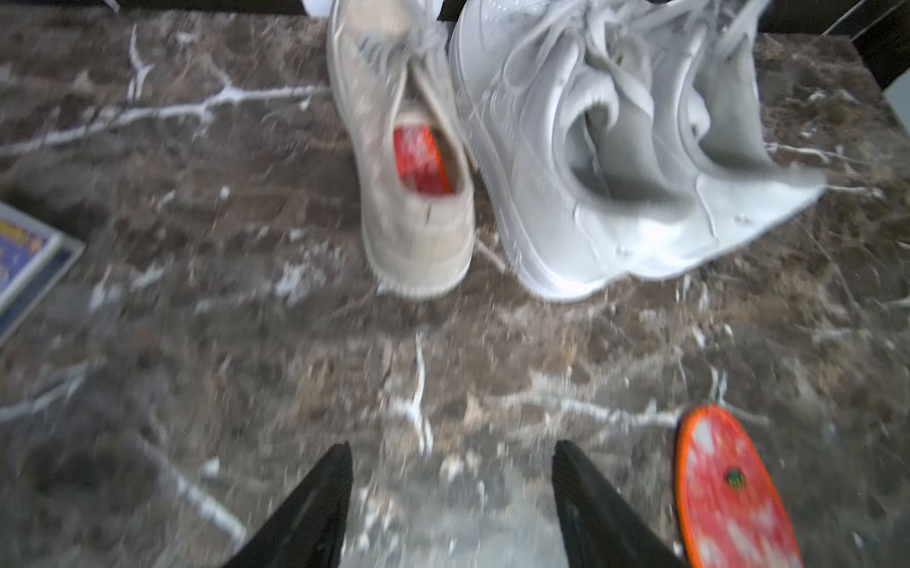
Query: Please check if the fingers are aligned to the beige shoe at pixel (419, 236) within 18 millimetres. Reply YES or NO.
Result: NO.
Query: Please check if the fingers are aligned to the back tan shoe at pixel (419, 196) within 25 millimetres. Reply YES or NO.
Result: NO.
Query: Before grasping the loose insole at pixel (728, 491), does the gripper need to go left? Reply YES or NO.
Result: NO.
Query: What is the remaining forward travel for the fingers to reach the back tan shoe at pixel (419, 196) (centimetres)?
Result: Approx. 10.2 centimetres.
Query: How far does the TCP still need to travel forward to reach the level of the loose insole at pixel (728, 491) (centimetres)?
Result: Approx. 7.4 centimetres.
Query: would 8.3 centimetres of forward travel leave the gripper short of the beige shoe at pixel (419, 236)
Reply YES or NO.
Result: YES.
